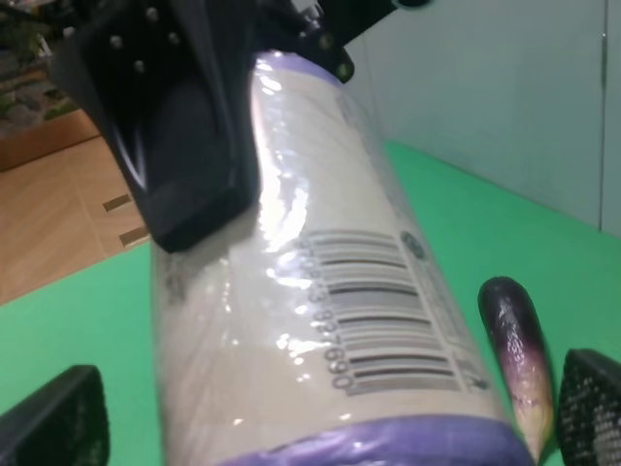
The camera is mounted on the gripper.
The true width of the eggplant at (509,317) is 3.4 cm.
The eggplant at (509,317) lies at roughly 47.4 cm from the camera.
